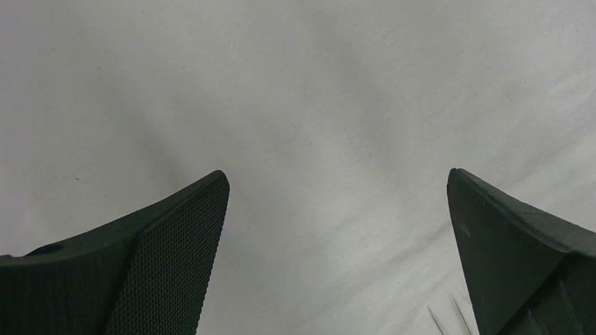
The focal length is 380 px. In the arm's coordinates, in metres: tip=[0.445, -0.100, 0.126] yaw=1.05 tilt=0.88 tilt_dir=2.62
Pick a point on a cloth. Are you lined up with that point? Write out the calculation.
Cloth: at (332, 59)
Where the gripper would land, going straight down: (336, 160)
Offset right in the picture ≈ -0.004 m
Offset up in the picture ≈ 0.067 m
Picture right, in the arm's axes = (cos(yaw), sin(yaw)) = (cos(1.05), sin(1.05)) = (0.498, 0.867)
Picture up, in the arm's axes = (-sin(yaw), cos(yaw)) = (-0.867, 0.498)
Move = offset right × picture right + offset up × picture up = -0.004 × (0.498, 0.867) + 0.067 × (-0.867, 0.498) = (-0.060, 0.030) m
Target = tip + move = (0.445, -0.100) + (-0.060, 0.030) = (0.385, -0.070) m
Length of the move = √((-0.060)² + 0.030²) = 0.067 m
Lined up (within 0.02 m)? 0.067 ≥ 0.02, so no
